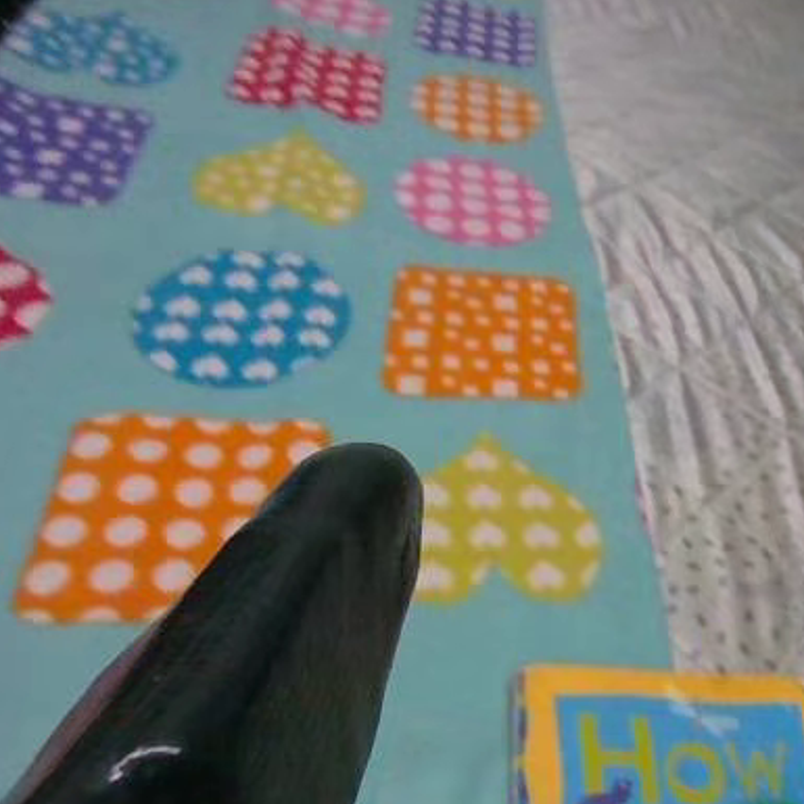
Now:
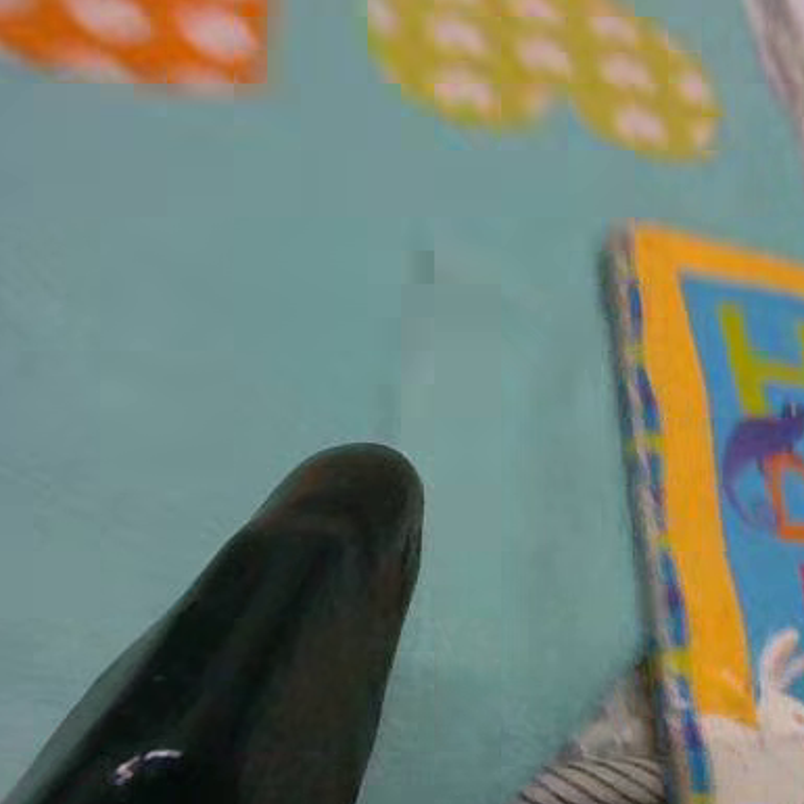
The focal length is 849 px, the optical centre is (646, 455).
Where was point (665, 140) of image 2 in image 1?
[562, 585]
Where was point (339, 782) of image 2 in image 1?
on the gripper
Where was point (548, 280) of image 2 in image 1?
[472, 713]
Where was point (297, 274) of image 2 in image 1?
hidden
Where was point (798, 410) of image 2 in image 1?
[625, 784]
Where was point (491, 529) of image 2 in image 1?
out of view
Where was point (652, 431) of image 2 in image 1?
out of view
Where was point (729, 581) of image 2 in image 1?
out of view
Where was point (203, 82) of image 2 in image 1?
hidden
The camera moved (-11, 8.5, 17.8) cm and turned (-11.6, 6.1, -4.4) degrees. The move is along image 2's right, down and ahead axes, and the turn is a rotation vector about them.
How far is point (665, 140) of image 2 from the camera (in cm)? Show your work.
Match in image 1: (562, 585)
Lens distortion: small
Corrected for the turn = (562, 585) rotated by (11.6, -6.1, 4.4) degrees = (467, 402)
Shift in y = 402 - 140 = 262 px
Pixels from centre = 402 - 455 = -53 px
Depth = (focal length * move down - pixels from centre * move ahead) / shift = (849 * 8.5 - (-53) * 17.8) / 262 = (7216.5 - (-943.4)) / 262 = 8159.9 / 262 = 31.1 cm
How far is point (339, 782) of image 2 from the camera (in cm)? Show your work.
Match in image 1: it moves with the camera, so can't triangulate
Depth by eye: about 7.7 cm
